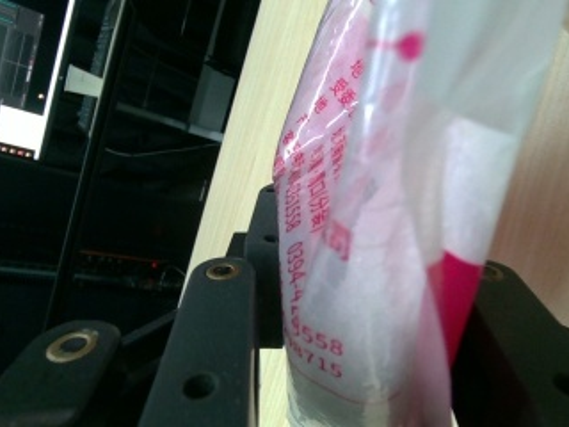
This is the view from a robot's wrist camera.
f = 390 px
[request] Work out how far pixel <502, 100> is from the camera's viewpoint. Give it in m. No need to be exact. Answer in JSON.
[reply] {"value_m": 0.05}
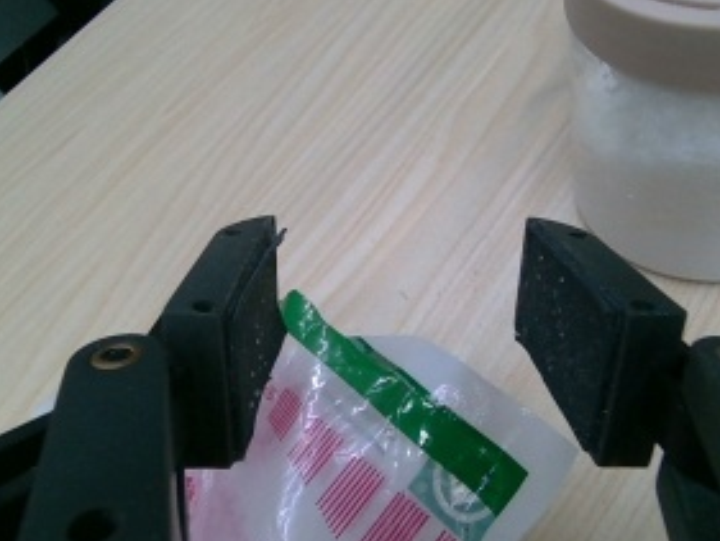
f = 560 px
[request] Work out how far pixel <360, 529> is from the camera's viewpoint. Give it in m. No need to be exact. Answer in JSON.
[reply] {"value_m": 0.13}
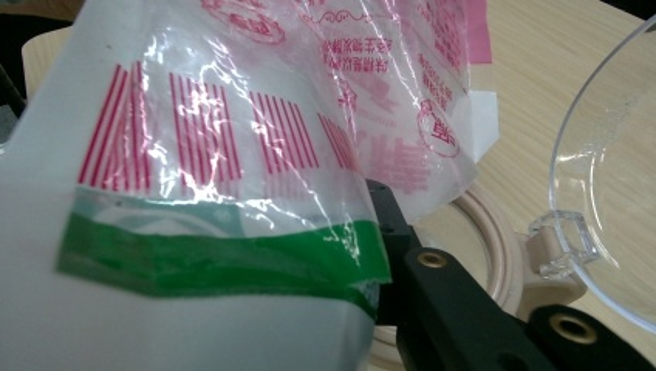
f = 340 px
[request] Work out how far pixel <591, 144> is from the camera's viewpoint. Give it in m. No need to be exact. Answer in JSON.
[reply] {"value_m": 0.11}
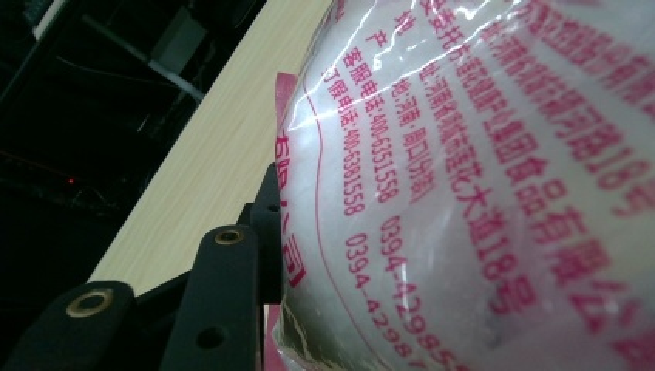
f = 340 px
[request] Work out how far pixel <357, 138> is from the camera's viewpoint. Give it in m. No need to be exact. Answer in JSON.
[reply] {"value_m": 0.08}
